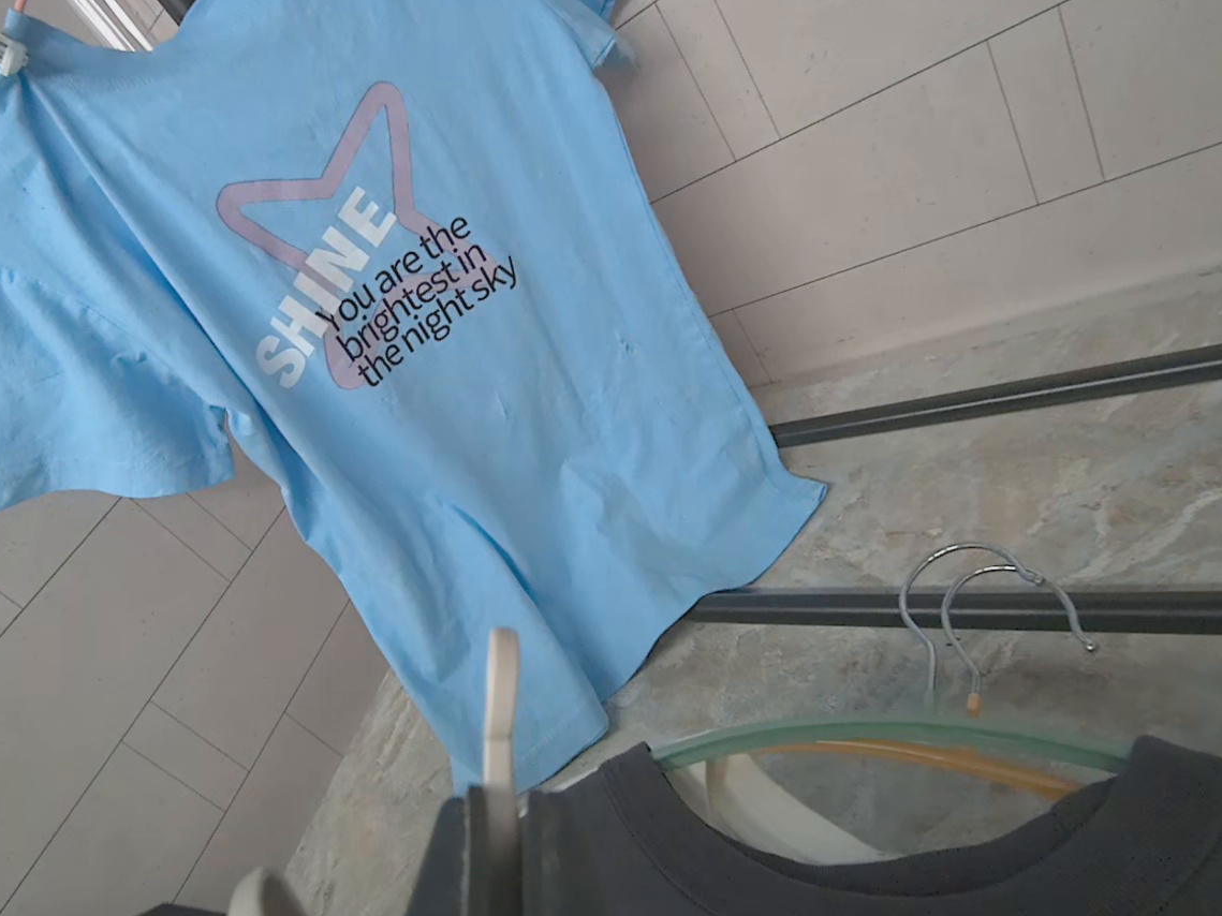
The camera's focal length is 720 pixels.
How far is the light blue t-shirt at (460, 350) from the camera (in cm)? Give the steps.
Physical size ~ 50.8 cm
Edges: (157, 49), (703, 592)
Size in pixels = sqrt((703 - 157)**2 + (592 - 49)**2) = 770 px
Depth = focal length * physical size / size in pixels = 720 * 50.8 / 770 = 47.5 cm
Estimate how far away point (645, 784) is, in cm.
32.8
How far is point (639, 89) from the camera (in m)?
0.56
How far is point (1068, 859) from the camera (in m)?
0.22
